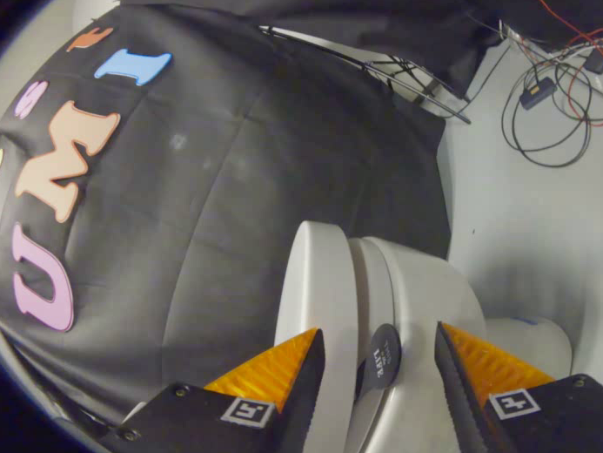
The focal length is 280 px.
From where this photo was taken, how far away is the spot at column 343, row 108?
It's roughly 77.1 cm from the lens.
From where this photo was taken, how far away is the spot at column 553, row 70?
It's roughly 35.8 cm from the lens.
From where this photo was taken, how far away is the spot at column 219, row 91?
It's roughly 70.9 cm from the lens.
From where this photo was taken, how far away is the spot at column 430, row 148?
It's roughly 90.4 cm from the lens.
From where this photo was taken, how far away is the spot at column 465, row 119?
It's roughly 77.9 cm from the lens.
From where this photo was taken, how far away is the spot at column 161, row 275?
It's roughly 63.1 cm from the lens.
